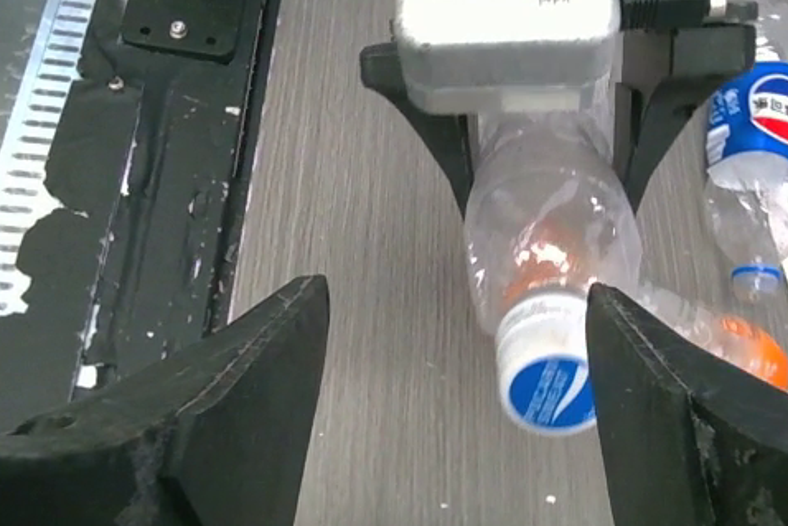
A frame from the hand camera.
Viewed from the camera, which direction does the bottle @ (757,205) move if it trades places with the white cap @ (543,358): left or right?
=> Left.
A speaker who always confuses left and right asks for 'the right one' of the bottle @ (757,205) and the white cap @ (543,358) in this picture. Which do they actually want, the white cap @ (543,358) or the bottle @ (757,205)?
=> The white cap.
